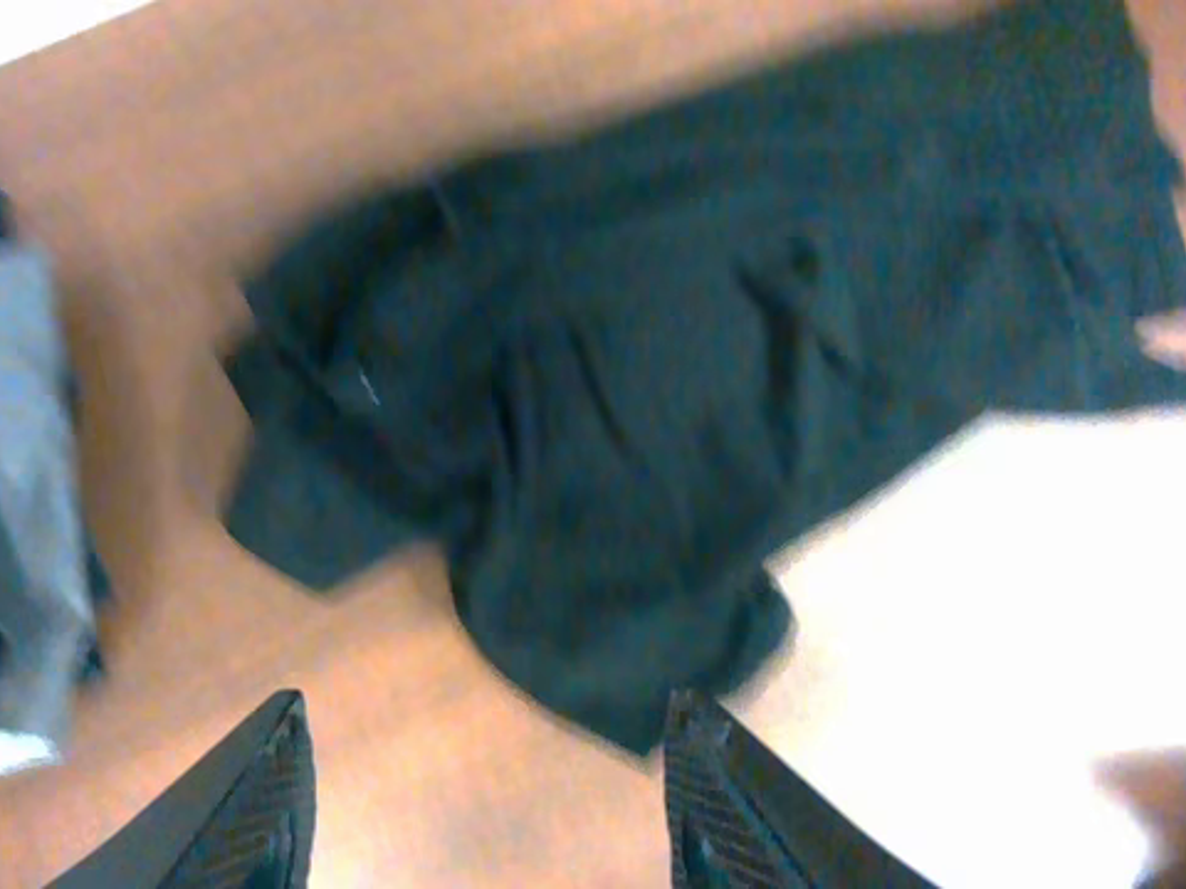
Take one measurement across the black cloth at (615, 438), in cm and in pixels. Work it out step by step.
Physical span ≈ 56.9 cm
Opposite edges: (256, 552), (1184, 259)
Apparent span = √((1184 - 256)² + (552 - 259)²) = 973 px
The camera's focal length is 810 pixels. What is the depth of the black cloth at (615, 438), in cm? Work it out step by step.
Depth = focal length · physical span / apparent span = 810 · 56.9 / 973 = 47.4 cm
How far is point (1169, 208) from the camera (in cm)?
48.2
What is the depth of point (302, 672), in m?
0.449
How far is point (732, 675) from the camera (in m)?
0.427
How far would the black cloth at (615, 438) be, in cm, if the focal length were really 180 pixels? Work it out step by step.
Depth = focal length · physical span / apparent span = 180 · 56.9 / 973 = 10.5 cm
